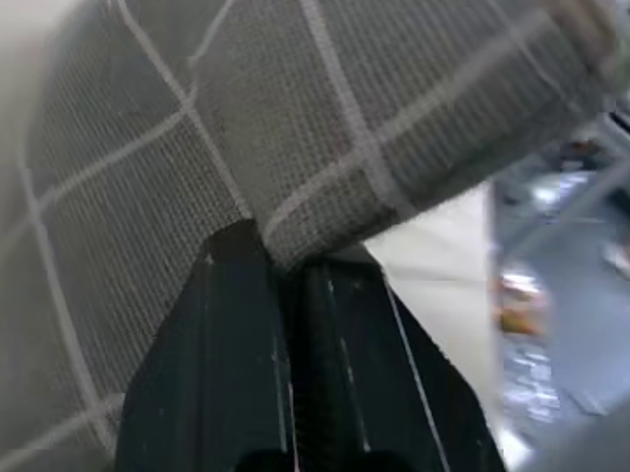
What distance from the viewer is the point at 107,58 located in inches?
5.28

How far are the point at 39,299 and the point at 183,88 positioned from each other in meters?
0.044

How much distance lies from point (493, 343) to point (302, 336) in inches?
10.65

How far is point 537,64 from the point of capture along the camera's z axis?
73 millimetres

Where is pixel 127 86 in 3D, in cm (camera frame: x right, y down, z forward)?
(-3.5, -2.8, 12.6)

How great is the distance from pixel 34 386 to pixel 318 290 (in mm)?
61

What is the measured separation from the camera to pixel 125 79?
0.128m

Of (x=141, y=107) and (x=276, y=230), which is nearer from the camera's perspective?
(x=276, y=230)

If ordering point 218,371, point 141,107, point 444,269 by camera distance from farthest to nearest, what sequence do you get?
point 444,269 > point 141,107 > point 218,371

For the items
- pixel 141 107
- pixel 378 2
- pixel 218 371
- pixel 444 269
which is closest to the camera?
pixel 218 371

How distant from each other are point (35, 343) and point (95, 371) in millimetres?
18

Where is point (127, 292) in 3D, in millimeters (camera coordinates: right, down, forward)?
(-29, 9, 105)

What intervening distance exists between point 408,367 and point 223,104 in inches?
2.12

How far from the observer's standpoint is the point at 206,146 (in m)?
0.106

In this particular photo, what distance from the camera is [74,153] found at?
0.128m

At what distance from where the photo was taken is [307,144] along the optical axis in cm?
8.6

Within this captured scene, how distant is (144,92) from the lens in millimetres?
122

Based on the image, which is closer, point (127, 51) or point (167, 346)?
point (167, 346)

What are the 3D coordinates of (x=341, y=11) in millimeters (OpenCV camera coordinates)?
(3, -30, 92)

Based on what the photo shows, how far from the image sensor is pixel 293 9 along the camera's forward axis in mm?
99

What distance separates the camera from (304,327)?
7.3 centimetres

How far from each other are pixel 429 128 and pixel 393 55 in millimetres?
12

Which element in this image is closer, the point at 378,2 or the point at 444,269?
the point at 378,2
